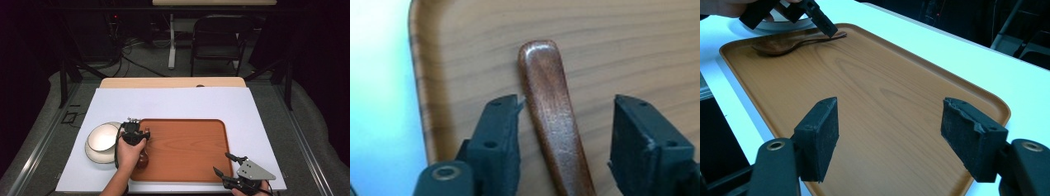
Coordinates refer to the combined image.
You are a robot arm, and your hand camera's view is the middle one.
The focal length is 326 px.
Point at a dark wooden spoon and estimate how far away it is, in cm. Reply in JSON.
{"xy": [561, 138], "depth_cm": 11.3}
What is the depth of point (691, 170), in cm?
7.4
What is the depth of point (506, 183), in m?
0.078
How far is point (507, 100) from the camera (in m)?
0.096
